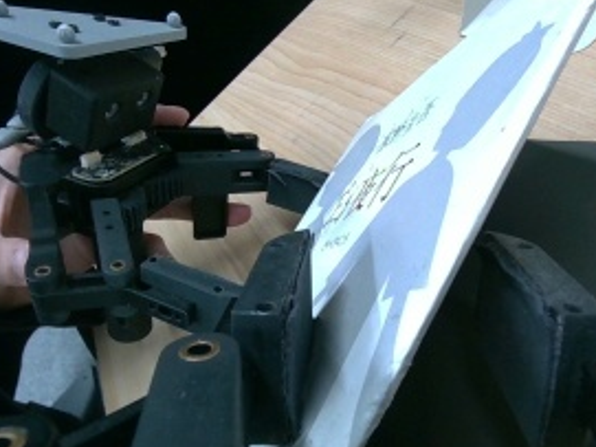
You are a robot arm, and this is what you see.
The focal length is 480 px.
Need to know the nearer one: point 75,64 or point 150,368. Point 75,64 sits closer.
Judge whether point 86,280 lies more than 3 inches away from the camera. Yes
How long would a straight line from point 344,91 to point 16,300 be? Roughly 9.1 inches in a straight line.
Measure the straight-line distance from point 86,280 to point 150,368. Roughly 5.3 inches.
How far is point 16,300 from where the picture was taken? 9.6 inches from the camera.
